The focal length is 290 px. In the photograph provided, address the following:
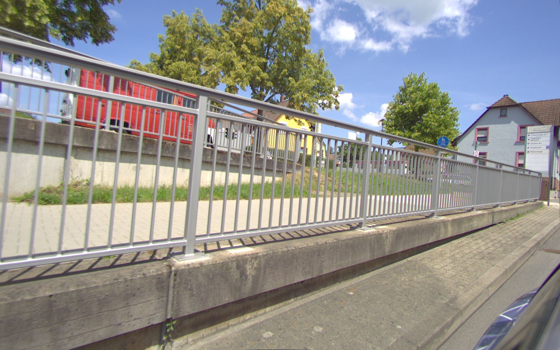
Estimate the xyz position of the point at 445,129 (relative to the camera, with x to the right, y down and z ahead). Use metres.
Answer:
(11.64, -2.77, 19.94)

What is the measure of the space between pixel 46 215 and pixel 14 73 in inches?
112

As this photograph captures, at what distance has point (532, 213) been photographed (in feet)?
33.6

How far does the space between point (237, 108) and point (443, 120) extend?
665 inches

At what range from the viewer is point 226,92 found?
7.78 ft

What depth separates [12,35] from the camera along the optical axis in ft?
4.86

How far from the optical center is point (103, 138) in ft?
6.06

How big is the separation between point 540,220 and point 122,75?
36.8ft

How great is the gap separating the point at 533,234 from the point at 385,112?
17012mm

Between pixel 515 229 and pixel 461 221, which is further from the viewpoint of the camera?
pixel 515 229

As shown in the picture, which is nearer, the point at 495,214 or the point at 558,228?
the point at 495,214

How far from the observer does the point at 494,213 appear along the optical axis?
7.44m

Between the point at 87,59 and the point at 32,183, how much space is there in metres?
4.27

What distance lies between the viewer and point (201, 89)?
2248 millimetres

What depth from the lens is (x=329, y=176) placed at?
11.0ft

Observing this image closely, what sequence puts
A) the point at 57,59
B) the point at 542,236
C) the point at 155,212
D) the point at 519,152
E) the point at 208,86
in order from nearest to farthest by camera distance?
the point at 57,59, the point at 208,86, the point at 155,212, the point at 542,236, the point at 519,152

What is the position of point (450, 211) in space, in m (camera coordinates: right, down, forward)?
(3.88, 0.85, 6.45)

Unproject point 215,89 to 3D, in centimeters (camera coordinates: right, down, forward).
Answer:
(-48, -62, 229)

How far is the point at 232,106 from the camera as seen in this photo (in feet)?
27.1

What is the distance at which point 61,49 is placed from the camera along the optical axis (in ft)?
5.38

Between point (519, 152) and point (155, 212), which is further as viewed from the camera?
point (519, 152)

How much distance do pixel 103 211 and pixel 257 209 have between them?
245 centimetres

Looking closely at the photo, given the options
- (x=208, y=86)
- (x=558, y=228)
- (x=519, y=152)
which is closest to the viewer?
(x=208, y=86)
